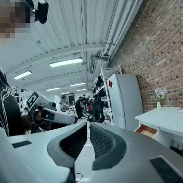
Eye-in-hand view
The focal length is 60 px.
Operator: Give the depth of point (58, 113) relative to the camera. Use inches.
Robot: It's roughly 6.1 in from the lens.
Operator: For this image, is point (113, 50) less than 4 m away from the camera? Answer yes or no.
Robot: yes
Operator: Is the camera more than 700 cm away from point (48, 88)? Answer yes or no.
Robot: no
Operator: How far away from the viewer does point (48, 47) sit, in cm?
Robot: I'd estimate 162.5 cm.
